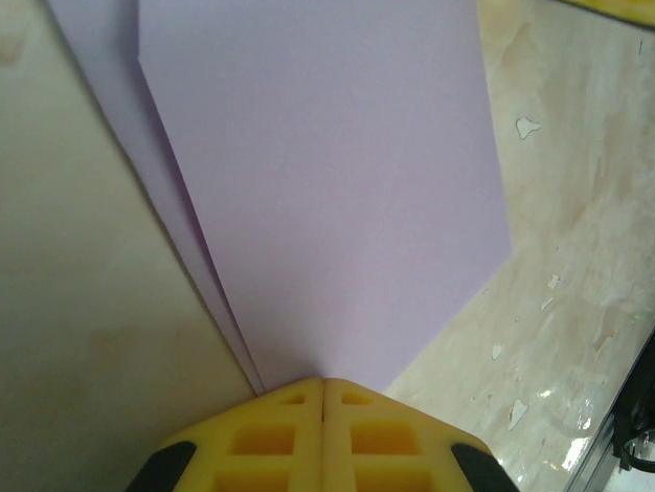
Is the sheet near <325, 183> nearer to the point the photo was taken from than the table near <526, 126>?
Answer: yes
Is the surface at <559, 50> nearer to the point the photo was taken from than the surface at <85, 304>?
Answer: no
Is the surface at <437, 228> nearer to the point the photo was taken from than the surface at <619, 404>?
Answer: yes
